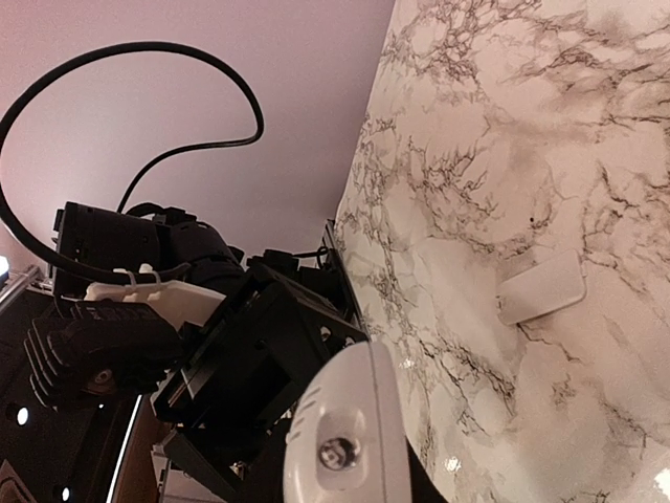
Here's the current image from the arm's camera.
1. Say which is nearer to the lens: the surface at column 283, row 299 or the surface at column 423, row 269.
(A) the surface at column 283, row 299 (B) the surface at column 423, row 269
(A)
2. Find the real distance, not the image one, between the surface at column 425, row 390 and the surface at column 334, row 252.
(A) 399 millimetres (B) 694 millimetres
(A)
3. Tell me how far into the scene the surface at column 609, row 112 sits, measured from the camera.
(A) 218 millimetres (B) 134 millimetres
(B)
